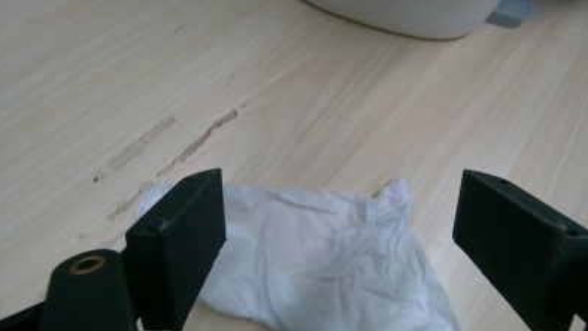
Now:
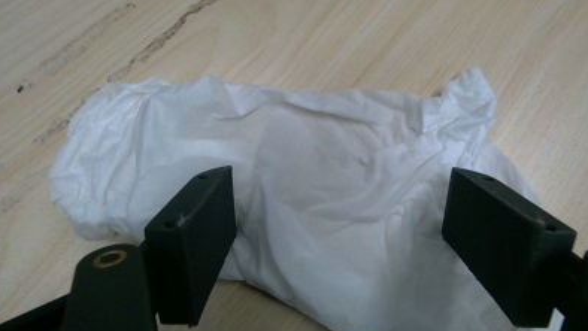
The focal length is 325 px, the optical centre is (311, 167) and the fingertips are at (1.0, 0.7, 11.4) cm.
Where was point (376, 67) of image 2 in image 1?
[339, 173]
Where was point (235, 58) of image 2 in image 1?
[244, 163]
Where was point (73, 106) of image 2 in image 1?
[133, 193]
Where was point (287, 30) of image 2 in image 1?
[280, 143]
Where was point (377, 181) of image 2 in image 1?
[336, 253]
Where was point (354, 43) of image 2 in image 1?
[325, 155]
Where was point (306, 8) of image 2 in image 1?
[294, 127]
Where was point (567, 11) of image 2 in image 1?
[465, 136]
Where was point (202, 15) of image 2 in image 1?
[222, 129]
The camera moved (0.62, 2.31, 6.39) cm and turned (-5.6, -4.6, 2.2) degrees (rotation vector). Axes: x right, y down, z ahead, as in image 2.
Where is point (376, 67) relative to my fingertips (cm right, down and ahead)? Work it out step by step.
Match in image 1: (339, 173)
Lens distortion: small
With the camera's turn undone = (339, 173) rotated by (5.6, 4.6, -2.2) degrees = (365, 139)
Shift in y = 139 - 67 = 72 px
Pixels from centre = 139 - 167 = -28 px
Depth = (focal length * move down - pixels from centre * move ahead) / shift = (325 * 2.31 - (-28) * 6.39) / 72 = (750.75 - (-178.92)) / 72 = 929.67 / 72 = 12.9 cm
Right of the camera = (x - centre x) * depth / focal length = (376 - 311) * 12.9 / 325 = 2.6 cm
Down from the camera = (y - centre y) * depth / focal length = (67 - 167) * 12.9 / 325 = -4.0 cm
From the fingertips = (right, down, depth) - fingertips = (2.6, -4.0, 12.9) - (1.0, 0.7, 11.4) = (1.6, -4.7, 1.5) cm
Would closing now pinch that exact spot? no
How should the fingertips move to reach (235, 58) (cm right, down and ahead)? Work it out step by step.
Match in image 1: (244, 163)
Lens distortion: small
With the camera's turn undone = (244, 163) rotated by (5.6, 4.6, -2.2) degrees = (270, 133)
Shift in y = 133 - 58 = 75 px
Pixels from centre = 133 - 167 = -34 px
Depth = (focal length * move down - pixels from centre * move ahead) / shift = (325 * 2.31 - (-34) * 6.39) / 75 = (750.75 - (-217.26)) / 75 = 968.01 / 75 = 12.9 cm
Right of the camera = (x - centre x) * depth / focal length = (235 - 311) * 12.9 / 325 = -3.0 cm
Down from the camera = (y - centre y) * depth / focal length = (58 - 167) * 12.9 / 325 = -4.3 cm
From the fingertips = (right, down, depth) - fingertips = (-3.0, -4.3, 12.9) - (1.0, 0.7, 11.4) = (-4.0, -5.0, 1.5) cm
Would closing now pinch that exact spot? no
